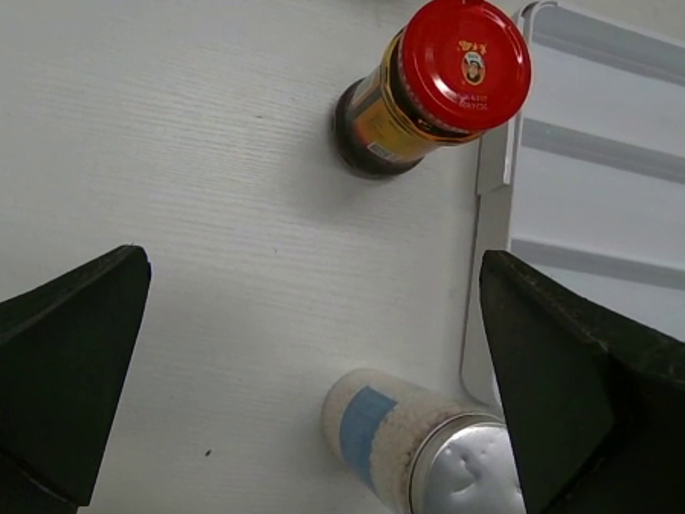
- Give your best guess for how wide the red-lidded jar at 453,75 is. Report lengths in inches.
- 2.4in
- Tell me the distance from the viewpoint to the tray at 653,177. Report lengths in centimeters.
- 45.0cm
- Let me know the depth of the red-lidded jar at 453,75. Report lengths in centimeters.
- 26.9cm
